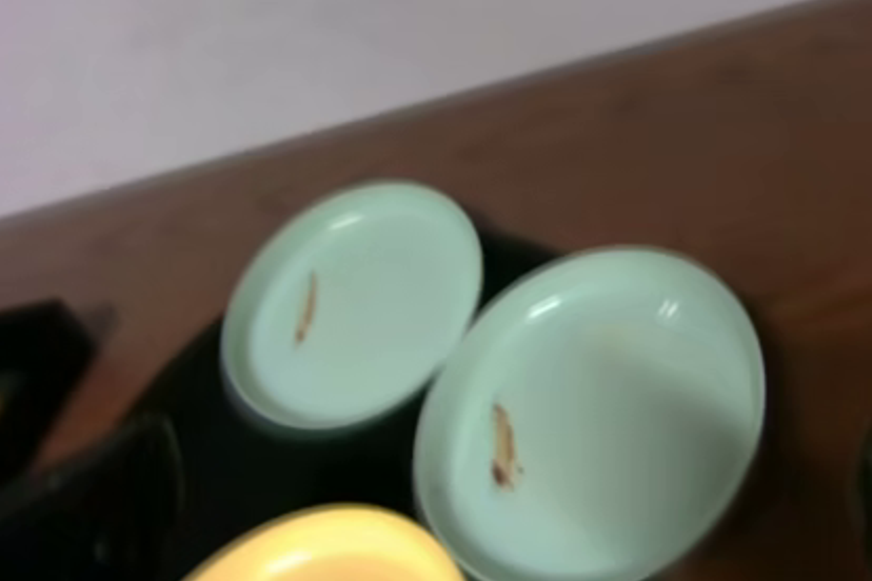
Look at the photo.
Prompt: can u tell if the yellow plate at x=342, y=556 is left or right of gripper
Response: left

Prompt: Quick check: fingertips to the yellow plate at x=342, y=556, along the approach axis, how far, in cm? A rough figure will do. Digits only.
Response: 17

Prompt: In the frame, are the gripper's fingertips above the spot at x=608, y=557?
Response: yes

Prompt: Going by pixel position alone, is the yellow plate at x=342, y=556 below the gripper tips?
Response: yes

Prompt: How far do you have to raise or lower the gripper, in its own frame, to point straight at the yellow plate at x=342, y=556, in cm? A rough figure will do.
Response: down by 22

